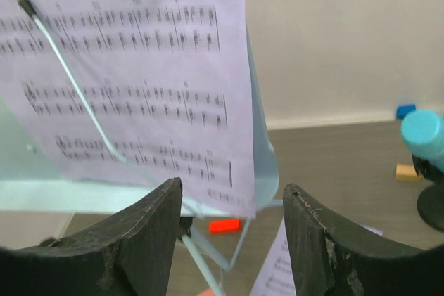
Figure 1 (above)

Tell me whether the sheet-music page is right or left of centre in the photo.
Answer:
Left
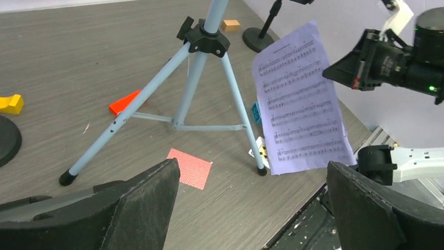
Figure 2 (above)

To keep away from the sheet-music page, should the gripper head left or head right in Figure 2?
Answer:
Left
